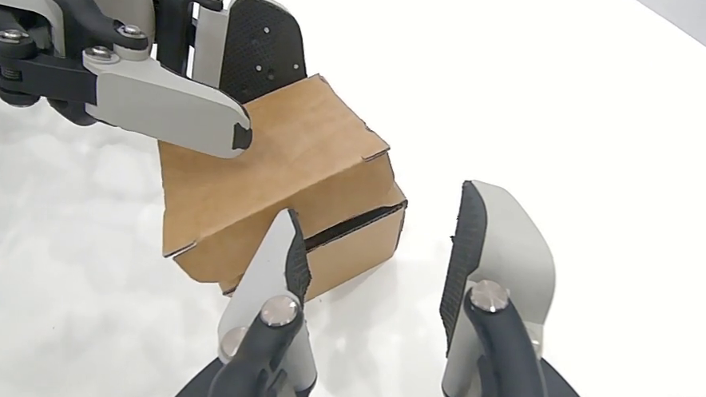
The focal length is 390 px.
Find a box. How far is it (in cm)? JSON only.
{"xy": [314, 158], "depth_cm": 15.1}
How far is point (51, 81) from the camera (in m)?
0.119
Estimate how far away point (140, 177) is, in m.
0.255
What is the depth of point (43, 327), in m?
0.223
